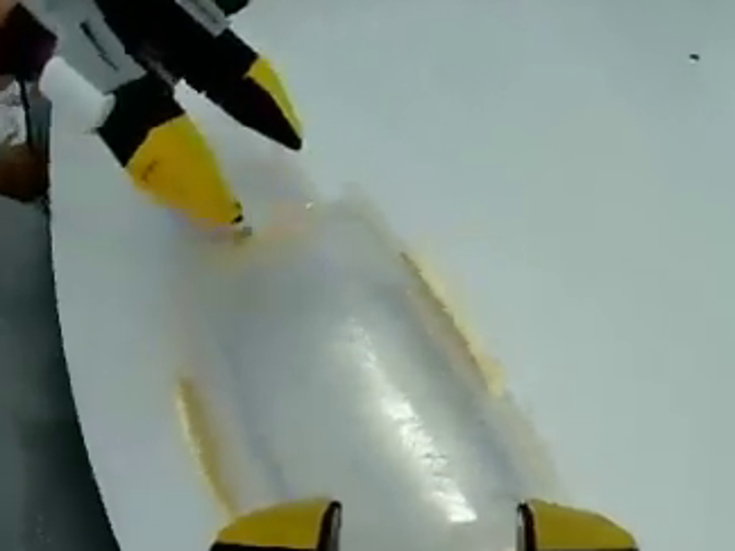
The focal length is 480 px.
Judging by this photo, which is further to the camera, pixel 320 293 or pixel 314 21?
pixel 314 21

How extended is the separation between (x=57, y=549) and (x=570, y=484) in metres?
0.29

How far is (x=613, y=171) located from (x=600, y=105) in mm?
73

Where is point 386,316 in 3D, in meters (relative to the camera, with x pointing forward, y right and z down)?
(0.264, 0.011, 0.023)

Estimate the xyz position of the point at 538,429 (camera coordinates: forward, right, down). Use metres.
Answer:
(0.216, 0.083, 0.077)

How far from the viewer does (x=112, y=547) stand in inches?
9.13

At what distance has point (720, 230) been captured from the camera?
25.2 centimetres

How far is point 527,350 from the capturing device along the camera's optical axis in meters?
0.24

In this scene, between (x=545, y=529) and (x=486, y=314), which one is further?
(x=486, y=314)

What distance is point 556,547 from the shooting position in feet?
0.26

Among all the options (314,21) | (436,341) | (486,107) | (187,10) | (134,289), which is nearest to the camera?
(187,10)

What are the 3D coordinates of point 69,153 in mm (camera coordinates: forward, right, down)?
(427, -322, -127)

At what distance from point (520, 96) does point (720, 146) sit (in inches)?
6.61

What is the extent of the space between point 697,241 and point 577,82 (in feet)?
0.57

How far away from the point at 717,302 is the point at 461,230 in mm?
166

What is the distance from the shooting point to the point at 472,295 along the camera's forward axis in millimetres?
262

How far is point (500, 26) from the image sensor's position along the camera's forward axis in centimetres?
40.7

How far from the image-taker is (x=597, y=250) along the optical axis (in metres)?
0.26

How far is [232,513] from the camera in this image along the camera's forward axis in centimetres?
21.9

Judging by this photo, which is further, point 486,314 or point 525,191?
point 525,191

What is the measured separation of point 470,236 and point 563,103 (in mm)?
152

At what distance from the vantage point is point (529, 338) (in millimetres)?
242

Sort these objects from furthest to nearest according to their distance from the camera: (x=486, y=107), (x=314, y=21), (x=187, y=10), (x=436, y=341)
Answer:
(x=314, y=21), (x=486, y=107), (x=436, y=341), (x=187, y=10)
